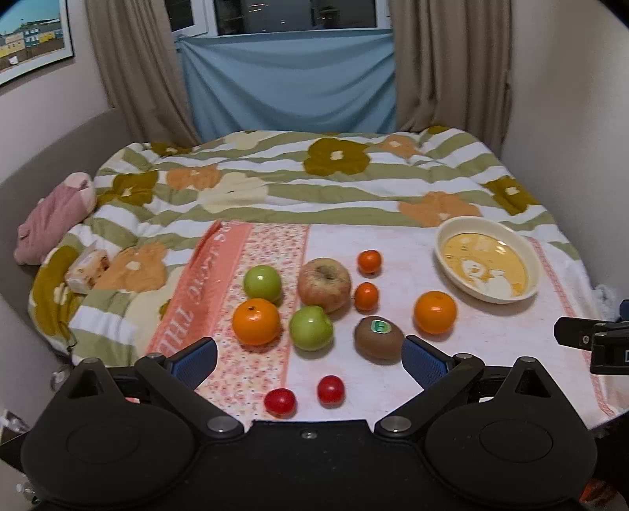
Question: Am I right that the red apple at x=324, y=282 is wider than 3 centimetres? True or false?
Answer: true

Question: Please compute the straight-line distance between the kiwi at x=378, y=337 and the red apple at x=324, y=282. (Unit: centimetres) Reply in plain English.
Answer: Measured in 3D, the distance from the kiwi at x=378, y=337 to the red apple at x=324, y=282 is 9.3 centimetres.

